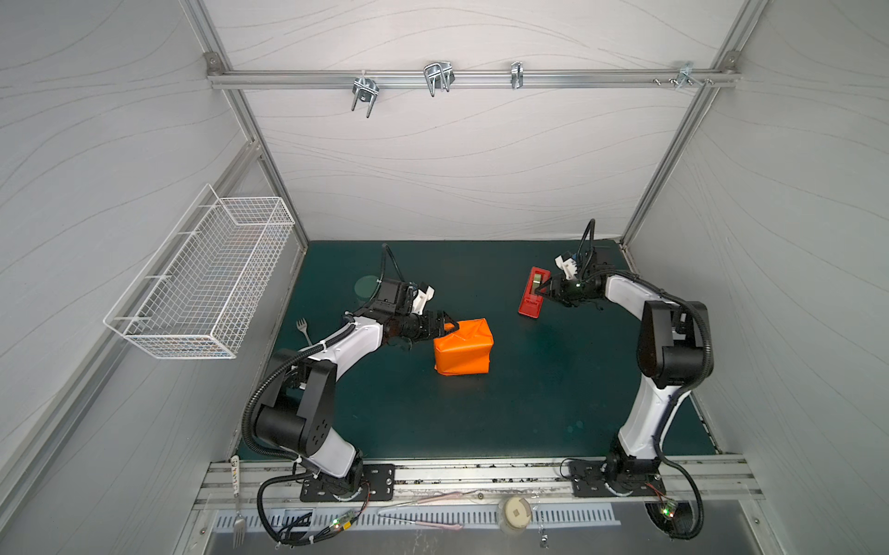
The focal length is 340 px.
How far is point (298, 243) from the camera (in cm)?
124.5
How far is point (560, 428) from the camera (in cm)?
82.8
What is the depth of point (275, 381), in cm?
44.4
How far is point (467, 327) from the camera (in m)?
0.859
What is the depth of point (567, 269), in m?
0.942
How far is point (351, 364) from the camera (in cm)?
57.8
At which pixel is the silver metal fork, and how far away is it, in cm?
(302, 324), 99.9 cm
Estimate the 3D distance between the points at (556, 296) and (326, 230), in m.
0.836
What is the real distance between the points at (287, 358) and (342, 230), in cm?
82.3
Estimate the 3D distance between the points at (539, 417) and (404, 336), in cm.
40.2
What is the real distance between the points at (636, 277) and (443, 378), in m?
0.532
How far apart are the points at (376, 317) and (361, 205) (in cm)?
61.7
